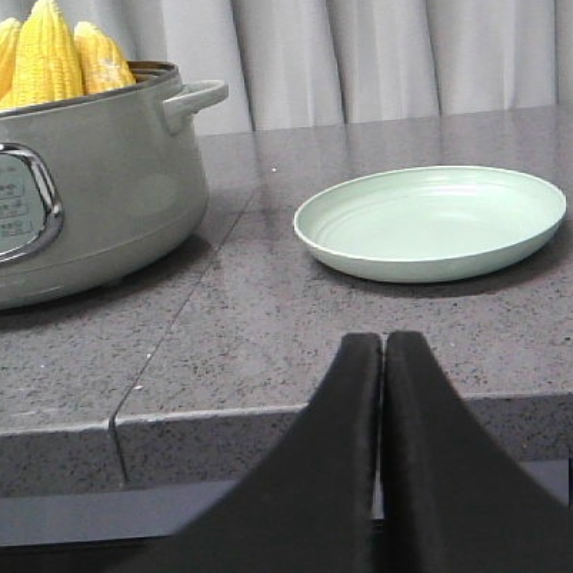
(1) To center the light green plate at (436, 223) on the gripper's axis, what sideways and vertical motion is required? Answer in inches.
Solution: Shift 1.8 in right and 5.3 in down.
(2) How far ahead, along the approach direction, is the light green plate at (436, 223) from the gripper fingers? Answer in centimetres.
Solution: 40.3 cm in the pointing direction.
